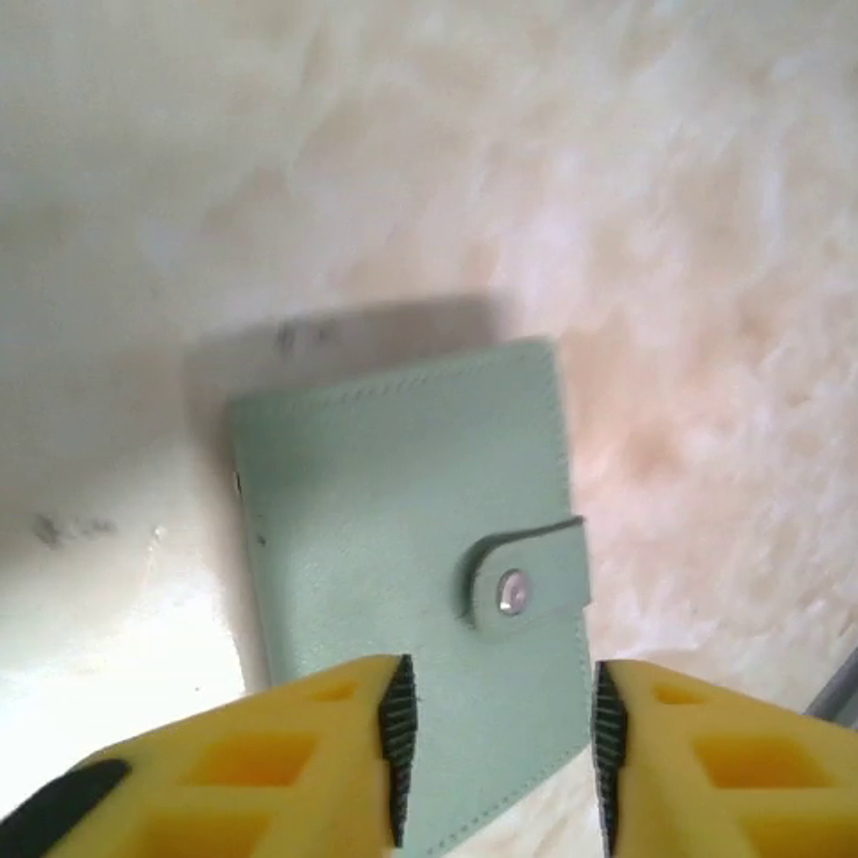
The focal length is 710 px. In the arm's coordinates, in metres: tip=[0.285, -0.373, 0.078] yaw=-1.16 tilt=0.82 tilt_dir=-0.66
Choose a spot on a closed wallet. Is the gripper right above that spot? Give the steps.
Closed wallet: pixel (408, 537)
Going straight down, the gripper lands at: (314, 597)
Gap right in the image ≈ 0.019 m
Gap up in the image ≈ 0.009 m
Image right, in the arm's axes = (cos(yaw), sin(yaw)) = (cos(-1.16), sin(-1.16)) = (0.399, -0.917)
Image up, in the arm's axes = (-sin(yaw), cos(yaw)) = (0.917, 0.399)
Move = gap right · image right + gap up · image up = 0.019 · (0.399, -0.917) + 0.009 · (0.917, 0.399) = (0.016, -0.014) m
Goal = tip + move = (0.285, -0.373) + (0.016, -0.014) = (0.301, -0.387) m
Length of the move = √(0.016² + (-0.014)²) = 0.021 m
Lined up (within 0.02 m)? 0.021 ≥ 0.02, so no
